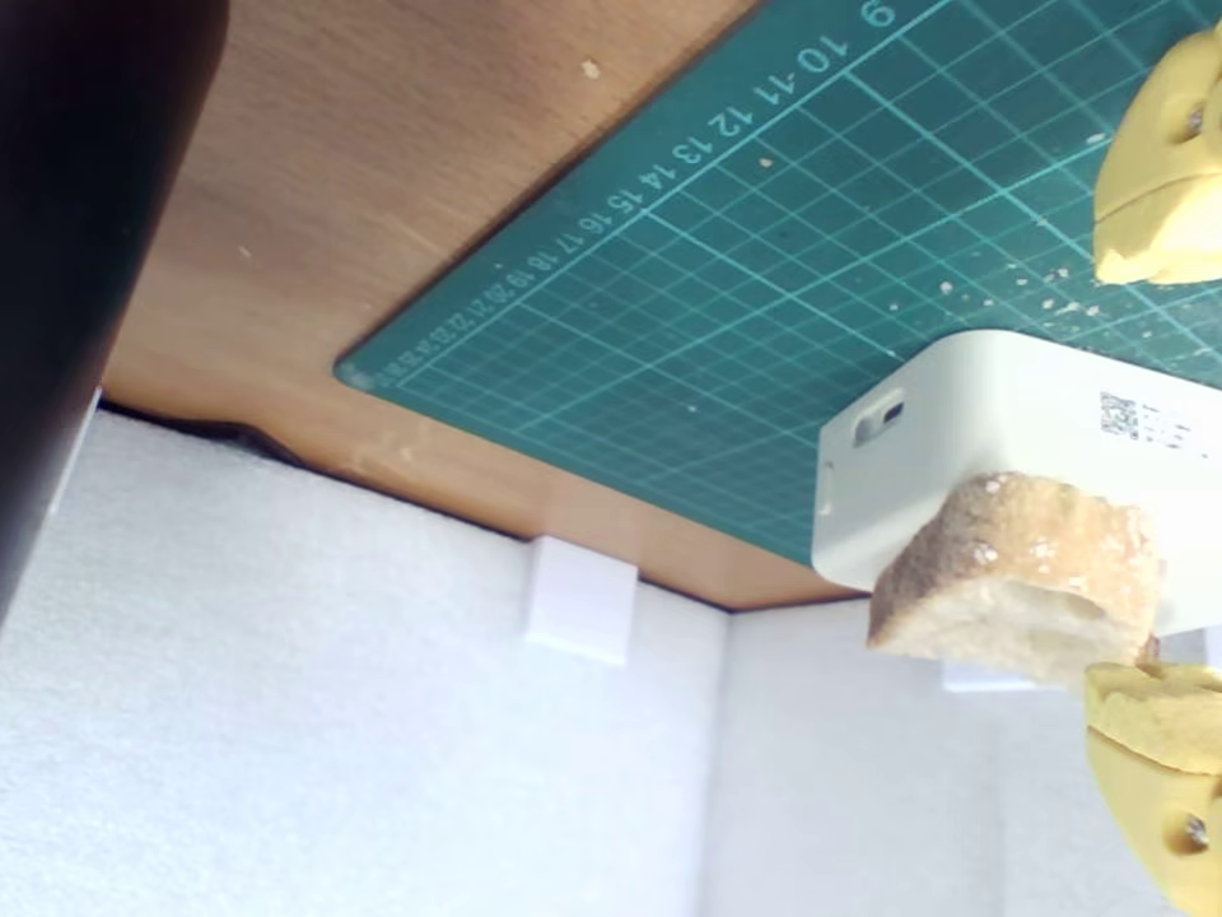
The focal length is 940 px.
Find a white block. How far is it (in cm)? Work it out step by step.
Location: (579, 594)
Endpoints: (570, 652), (587, 549)
Apparent size = √((587 − 570)² + (652 − 549)²) = 104 px
True size ≈ 6.8 cm
Distance = focal length × true size / apparent size = 940 × 6.8 / 104 = 61.5 cm
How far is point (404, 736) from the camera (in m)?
0.540
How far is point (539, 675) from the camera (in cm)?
59.8
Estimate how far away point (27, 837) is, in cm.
43.3
